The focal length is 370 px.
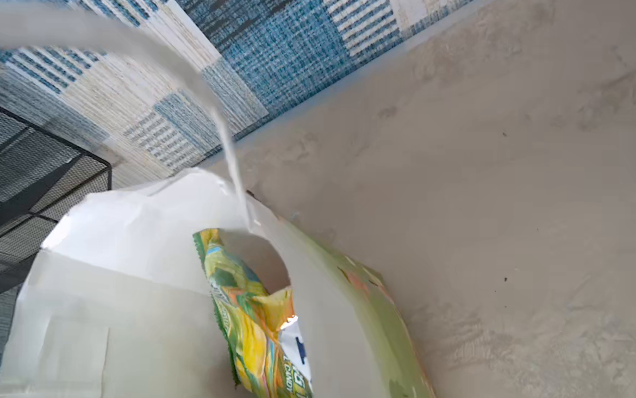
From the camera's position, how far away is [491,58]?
422 millimetres

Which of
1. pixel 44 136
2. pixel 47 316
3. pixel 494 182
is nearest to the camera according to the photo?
pixel 47 316

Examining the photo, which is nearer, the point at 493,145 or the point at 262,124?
the point at 493,145

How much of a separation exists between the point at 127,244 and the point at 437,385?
0.270 m

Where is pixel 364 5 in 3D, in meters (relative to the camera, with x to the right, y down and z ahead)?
(0.055, -0.219, 0.472)

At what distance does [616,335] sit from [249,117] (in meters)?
0.486

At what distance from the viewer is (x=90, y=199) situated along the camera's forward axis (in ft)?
0.711

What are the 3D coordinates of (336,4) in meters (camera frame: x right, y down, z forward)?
(0.020, -0.218, 0.463)

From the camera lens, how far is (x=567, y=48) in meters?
0.387

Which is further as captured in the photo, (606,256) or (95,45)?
(95,45)

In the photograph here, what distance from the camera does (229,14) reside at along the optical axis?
0.449m

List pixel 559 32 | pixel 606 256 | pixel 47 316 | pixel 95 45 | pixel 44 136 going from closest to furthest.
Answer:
pixel 47 316
pixel 606 256
pixel 559 32
pixel 95 45
pixel 44 136

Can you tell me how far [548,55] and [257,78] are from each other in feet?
1.122

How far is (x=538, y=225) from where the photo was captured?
33.1 cm

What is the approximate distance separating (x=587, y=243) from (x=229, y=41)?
43.1 centimetres

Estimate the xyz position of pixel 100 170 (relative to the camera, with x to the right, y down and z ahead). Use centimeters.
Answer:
(-33.1, -3.8, 54.7)

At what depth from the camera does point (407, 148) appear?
16.64 inches

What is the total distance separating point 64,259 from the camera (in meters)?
0.229

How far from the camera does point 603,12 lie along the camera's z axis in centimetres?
38.6

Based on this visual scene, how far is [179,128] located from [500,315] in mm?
483

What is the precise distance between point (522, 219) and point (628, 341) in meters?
0.112

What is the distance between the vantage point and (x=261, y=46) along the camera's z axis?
48.7cm

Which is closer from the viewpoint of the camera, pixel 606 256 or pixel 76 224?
pixel 76 224
